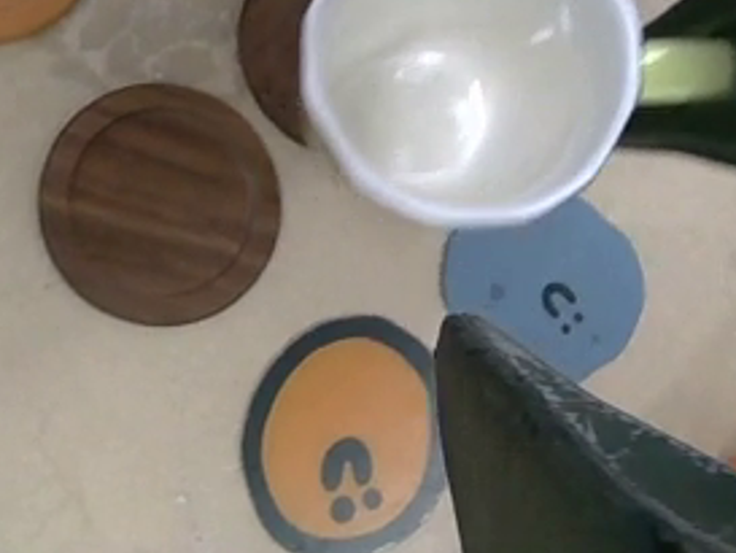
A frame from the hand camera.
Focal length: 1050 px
**If this photo were mirrored side-to-side, on which side of centre would the brown coaster at (157, 182) be: right or left?
A) left B) right**
B)

**Would a small pan to the left move the grey-blue coaster at (559, 281) closer to the edge of the picture?
A) no B) yes**
B)

